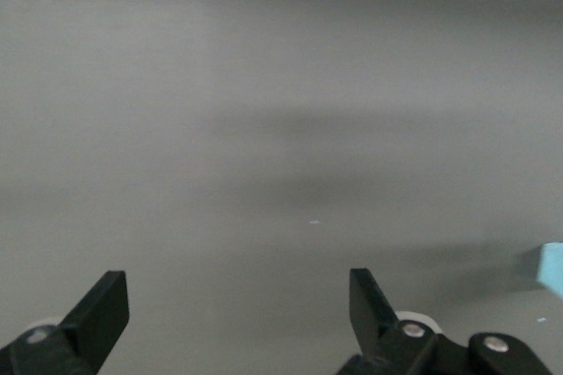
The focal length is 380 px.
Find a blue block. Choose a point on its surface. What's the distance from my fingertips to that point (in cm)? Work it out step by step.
Where the fingertips would meet: pixel (239, 294), depth ≈ 16.4 cm
Blue block: pixel (557, 269), depth ≈ 53.9 cm
Forward = object depth - fingertip depth = 53.9 - 16.4 = 37.5 cm
Right of the fingertips ≈ 42.9 cm
Down from the fingertips ≈ 10.8 cm
Total distance = sqrt(forward^2 + right^2 + down^2) = sqrt(37.5^2 + 42.9^2 + 10.8^2) = 58.0 cm
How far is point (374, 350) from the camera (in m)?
0.099
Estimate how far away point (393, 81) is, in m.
0.463
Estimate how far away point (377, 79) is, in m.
0.461
